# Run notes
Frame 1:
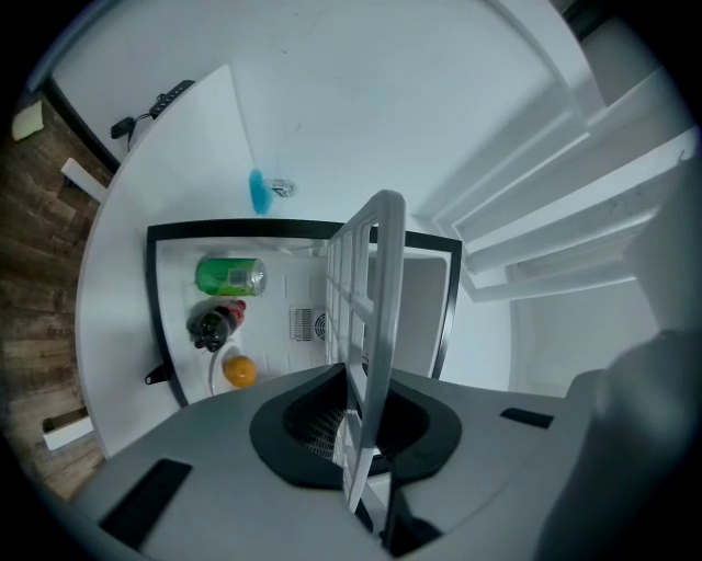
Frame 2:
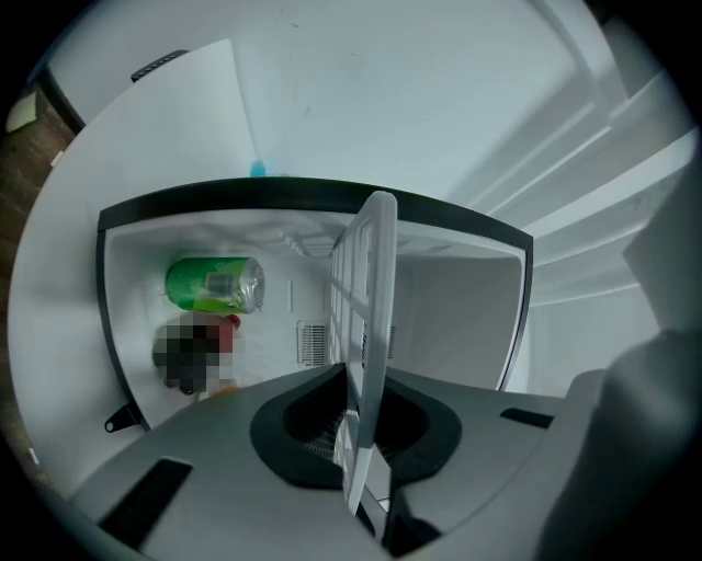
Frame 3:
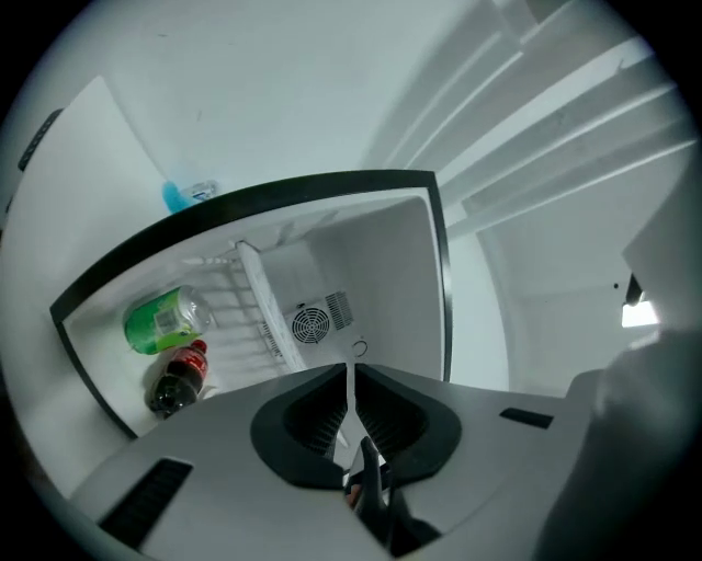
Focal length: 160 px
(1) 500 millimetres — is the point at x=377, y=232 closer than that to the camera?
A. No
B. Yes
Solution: B
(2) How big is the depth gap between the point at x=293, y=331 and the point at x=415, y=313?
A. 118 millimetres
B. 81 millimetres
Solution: B
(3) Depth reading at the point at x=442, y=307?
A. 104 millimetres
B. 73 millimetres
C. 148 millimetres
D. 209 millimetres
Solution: D
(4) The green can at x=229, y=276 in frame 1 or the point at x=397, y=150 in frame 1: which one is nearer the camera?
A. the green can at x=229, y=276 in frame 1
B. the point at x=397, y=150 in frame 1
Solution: A
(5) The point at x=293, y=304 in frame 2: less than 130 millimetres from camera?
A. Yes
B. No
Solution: B
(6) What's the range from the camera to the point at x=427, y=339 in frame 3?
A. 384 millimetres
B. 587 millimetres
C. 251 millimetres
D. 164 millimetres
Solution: C
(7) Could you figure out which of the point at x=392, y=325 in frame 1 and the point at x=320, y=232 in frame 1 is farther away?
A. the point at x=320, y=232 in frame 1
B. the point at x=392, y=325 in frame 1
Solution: A
